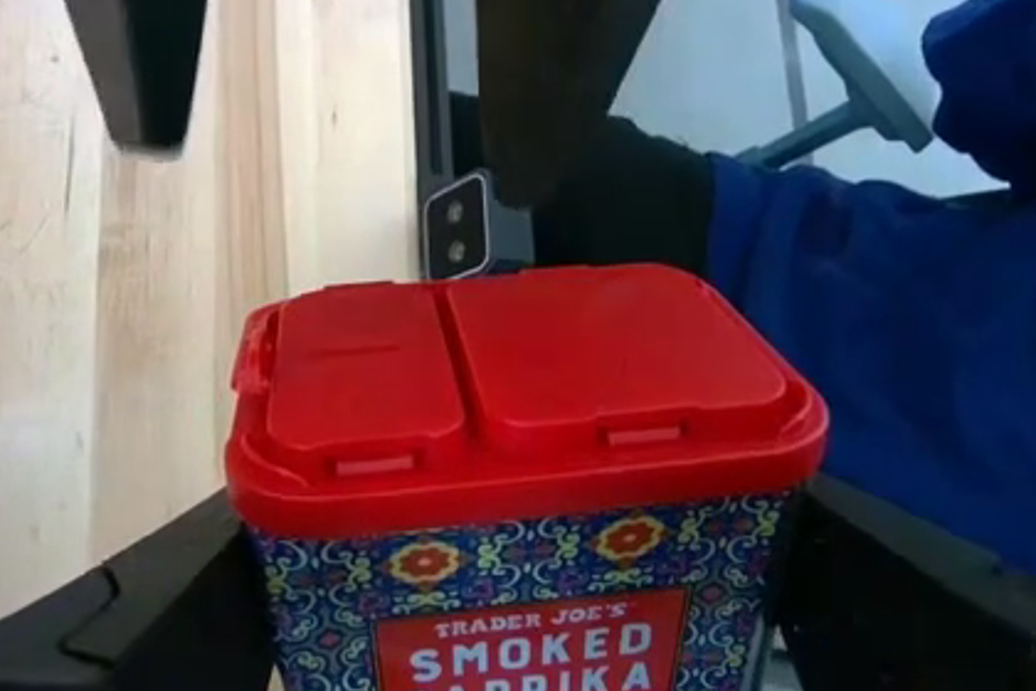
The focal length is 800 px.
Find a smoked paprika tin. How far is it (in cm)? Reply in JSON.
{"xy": [529, 519], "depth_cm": 8.1}
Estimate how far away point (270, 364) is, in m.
0.095
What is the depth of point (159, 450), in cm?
29.6
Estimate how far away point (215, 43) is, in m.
0.339
